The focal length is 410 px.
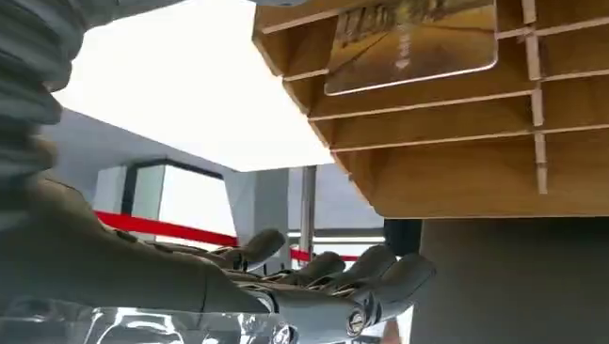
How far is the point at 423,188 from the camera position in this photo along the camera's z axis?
25.1cm

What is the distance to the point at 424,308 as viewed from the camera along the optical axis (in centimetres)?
24.2

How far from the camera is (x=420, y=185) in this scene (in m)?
0.25

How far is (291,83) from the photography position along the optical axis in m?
0.19

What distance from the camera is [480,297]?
0.774 ft

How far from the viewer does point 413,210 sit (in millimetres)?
249
